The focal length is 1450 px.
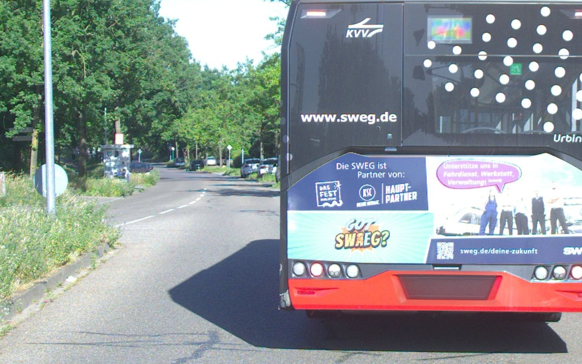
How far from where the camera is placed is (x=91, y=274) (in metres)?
19.1

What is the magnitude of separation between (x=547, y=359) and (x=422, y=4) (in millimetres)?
2995

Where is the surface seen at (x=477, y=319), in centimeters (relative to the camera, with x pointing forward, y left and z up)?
(1214, -156, -115)

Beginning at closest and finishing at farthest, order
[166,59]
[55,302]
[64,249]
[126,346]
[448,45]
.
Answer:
[448,45] → [126,346] → [55,302] → [64,249] → [166,59]

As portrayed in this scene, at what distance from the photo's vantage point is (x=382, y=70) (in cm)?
1055

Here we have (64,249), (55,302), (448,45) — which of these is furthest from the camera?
(64,249)

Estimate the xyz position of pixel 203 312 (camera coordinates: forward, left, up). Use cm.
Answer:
(1468, 89, -131)

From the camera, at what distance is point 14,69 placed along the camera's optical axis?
53.3 m

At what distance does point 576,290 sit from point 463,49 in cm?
192

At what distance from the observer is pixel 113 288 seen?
1709 cm

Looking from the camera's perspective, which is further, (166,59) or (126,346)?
(166,59)

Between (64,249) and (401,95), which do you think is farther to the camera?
(64,249)

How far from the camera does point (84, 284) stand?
17.3 meters

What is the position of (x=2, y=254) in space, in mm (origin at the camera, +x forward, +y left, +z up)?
(13937, 2770, -688)

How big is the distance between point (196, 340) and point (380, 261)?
2.42m

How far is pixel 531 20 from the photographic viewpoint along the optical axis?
1050 cm

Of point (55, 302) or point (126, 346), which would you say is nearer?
point (126, 346)

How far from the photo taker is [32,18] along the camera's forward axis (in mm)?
55500

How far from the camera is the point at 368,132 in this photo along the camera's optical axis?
1065cm

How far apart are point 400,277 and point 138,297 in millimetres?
6101

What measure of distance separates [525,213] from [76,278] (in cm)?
875

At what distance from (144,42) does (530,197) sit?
156 ft

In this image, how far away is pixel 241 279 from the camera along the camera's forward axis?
732 inches
